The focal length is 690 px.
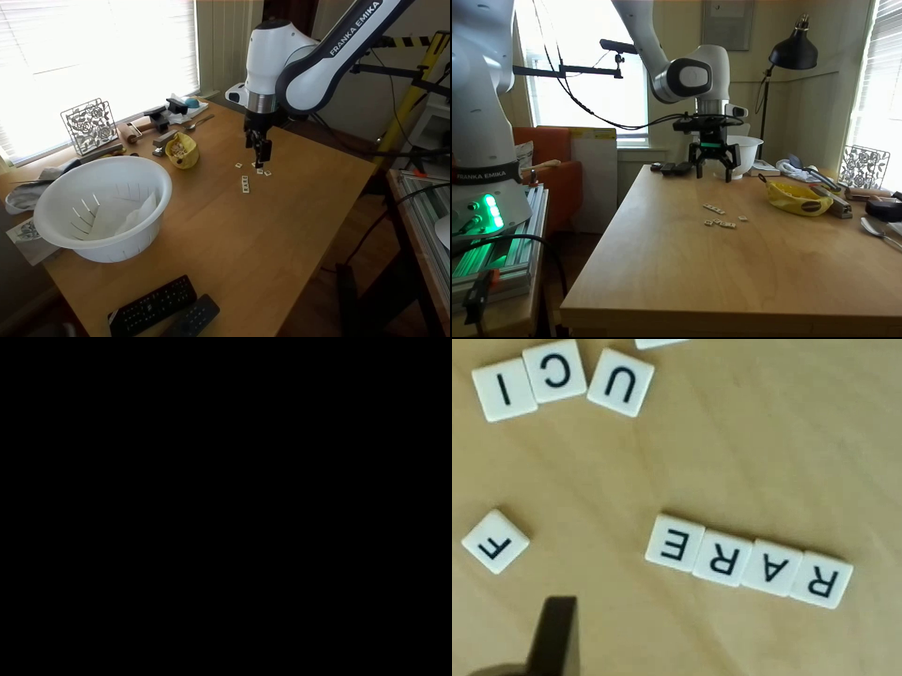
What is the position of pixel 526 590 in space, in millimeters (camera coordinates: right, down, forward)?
(-58, 32, 263)

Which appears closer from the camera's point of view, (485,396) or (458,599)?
(485,396)

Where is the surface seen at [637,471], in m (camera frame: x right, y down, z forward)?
(-0.014, -0.013, 0.249)

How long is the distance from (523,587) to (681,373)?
101 mm

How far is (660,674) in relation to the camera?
0.273 meters

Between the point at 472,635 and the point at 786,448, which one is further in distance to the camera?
the point at 472,635

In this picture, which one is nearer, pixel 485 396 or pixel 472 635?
pixel 485 396

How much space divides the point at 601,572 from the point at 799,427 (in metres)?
0.090

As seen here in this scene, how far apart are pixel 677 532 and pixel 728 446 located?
36 millimetres

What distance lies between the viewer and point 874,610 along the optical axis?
10.35 inches

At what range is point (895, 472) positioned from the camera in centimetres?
24.7

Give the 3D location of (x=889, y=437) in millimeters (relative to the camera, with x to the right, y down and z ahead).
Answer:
(73, -24, 244)

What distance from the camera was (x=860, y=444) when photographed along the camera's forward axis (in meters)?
0.245

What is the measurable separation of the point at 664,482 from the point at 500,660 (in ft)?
0.327

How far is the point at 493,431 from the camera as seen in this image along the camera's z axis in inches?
9.66

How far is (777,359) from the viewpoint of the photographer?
237 millimetres

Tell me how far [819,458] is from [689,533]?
5.3 centimetres

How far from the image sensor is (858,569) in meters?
0.258

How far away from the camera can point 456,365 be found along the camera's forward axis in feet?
0.782

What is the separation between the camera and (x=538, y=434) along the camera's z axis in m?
0.245

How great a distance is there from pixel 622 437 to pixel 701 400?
31mm
